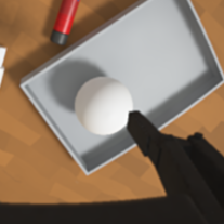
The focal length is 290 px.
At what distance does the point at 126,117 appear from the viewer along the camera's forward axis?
0.206 m

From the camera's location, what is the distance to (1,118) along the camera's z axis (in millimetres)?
227

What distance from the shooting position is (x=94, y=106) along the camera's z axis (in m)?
0.196

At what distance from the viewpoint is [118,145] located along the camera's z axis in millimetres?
254

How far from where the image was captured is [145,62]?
235 mm
